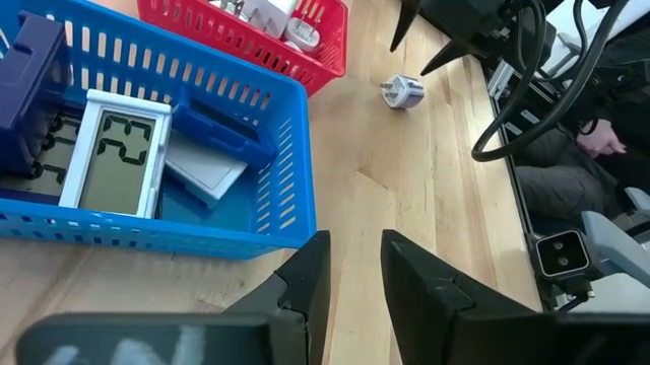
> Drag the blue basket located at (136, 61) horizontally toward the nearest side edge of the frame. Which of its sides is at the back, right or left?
right
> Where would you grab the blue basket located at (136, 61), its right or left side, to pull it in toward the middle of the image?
right
